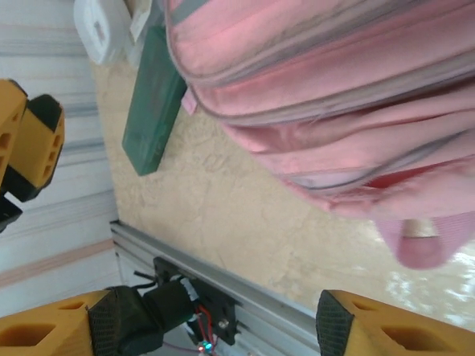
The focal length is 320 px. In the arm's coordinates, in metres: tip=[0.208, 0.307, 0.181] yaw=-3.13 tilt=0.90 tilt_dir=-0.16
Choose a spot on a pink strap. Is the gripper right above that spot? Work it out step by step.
Pink strap: pixel (415, 252)
Where the gripper would land: (435, 188)
Offset right in the image ≈ -0.003 m
Offset up in the image ≈ -0.046 m
Image right, in the arm's axes = (cos(yaw), sin(yaw)) = (cos(-3.13), sin(-3.13)) = (-1.000, -0.012)
Image up, in the arm's axes = (-sin(yaw), cos(yaw)) = (0.012, -1.000)
Move = offset right × image right + offset up × image up = -0.003 × (-1.000, -0.012) + (-0.046) × (0.012, -1.000) = (0.002, 0.046) m
New position = tip + move = (0.208, 0.307) + (0.002, 0.046) = (0.210, 0.353) m
Distance to move = √(0.002² + 0.046²) = 0.046 m
Lined up (within 0.02 m)? 0.046 ≥ 0.02, so no
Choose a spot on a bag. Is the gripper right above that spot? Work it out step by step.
Bag: pixel (349, 94)
Where the gripper would land: (435, 188)
Offset right in the image ≈ -0.024 m
Offset up in the image ≈ 0.056 m
Image right, in the arm's axes = (cos(yaw), sin(yaw)) = (cos(-3.13), sin(-3.13)) = (-1.000, -0.012)
Image up, in the arm's axes = (-sin(yaw), cos(yaw)) = (0.012, -1.000)
Move = offset right × image right + offset up × image up = -0.024 × (-1.000, -0.012) + 0.056 × (0.012, -1.000) = (0.025, -0.056) m
New position = tip + move = (0.208, 0.307) + (0.025, -0.056) = (0.233, 0.251) m
Distance to move = √(0.025² + (-0.056)²) = 0.061 m
Lined up (within 0.02 m)? 0.061 ≥ 0.02, so no
